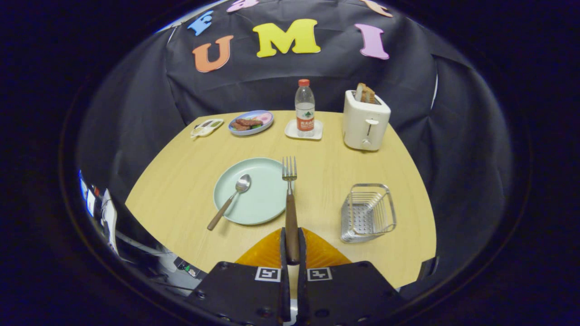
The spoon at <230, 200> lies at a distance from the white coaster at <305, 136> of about 34.2 cm.
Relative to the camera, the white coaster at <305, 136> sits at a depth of 50.3 cm.
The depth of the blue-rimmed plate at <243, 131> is 52.2 cm.
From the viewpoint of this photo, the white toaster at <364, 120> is 35.0 cm away.
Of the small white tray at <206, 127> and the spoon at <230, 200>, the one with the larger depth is the small white tray.
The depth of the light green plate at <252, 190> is 35.1 cm.
